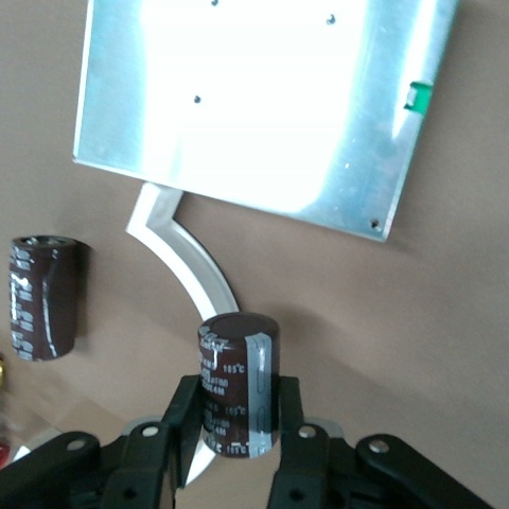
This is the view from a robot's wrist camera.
What gripper opening do I need for the capacitor at column 238, row 341? In cm, please. Answer: 2.7 centimeters, roughly.
Next: overall length of the capacitor at column 238, row 341. In cm, please. Answer: It comes to about 5.2 centimeters.
